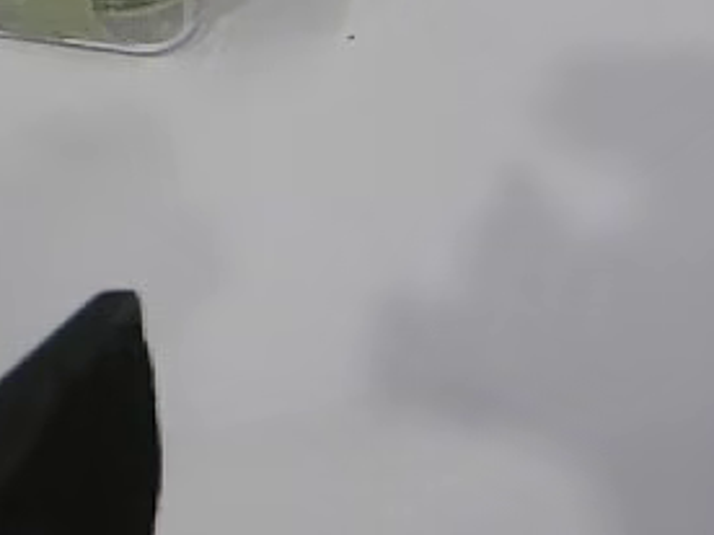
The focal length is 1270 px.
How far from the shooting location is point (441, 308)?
362 millimetres

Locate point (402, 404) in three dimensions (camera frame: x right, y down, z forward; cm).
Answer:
(1.2, 3.7, 35.0)

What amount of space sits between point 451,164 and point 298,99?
5.3 cm

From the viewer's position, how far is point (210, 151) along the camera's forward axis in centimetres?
38.9

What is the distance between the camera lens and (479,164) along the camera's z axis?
0.383 meters

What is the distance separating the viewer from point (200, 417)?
1.152 ft

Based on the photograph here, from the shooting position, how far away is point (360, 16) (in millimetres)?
411

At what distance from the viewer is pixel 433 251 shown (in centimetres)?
37.0

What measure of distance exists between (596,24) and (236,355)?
6.21 inches

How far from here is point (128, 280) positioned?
0.371 m

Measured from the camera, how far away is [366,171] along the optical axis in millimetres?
384

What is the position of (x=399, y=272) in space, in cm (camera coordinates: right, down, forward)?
(1.2, 0.1, 36.8)

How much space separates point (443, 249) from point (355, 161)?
1.57 inches

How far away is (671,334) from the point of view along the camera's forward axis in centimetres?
35.5

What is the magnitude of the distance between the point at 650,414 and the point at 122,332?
25.8 centimetres

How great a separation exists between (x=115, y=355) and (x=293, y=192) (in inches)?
10.87

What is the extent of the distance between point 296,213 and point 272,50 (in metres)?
0.061

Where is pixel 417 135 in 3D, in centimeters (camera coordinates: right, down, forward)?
(1.8, -4.0, 38.8)
